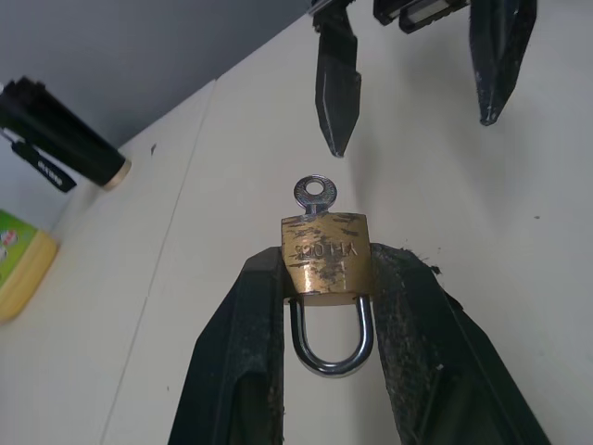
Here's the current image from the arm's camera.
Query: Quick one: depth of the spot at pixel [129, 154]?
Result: ~27.8 in.
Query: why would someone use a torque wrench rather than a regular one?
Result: It lets you tighten a bolt to a set torque, so it's neither too loose nor overtightened.
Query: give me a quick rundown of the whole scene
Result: Dark gripper fingers hold a worn brass-coloured padlock with its key inserted, above a pale surface. Two more dark pointed fingers come in from the top edge. At the left there's a black cylindrical object with a tag-like piece beside it, and a green and yellow item partly cut off by the frame.
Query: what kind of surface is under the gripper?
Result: A plain white or off-white surface with a thin seam line running across it.
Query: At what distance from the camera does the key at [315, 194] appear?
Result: ~4.8 in.
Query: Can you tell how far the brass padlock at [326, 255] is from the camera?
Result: ~3.6 in.
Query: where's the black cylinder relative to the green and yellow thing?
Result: It's above the green and yellow item, over on the left side of the photo.
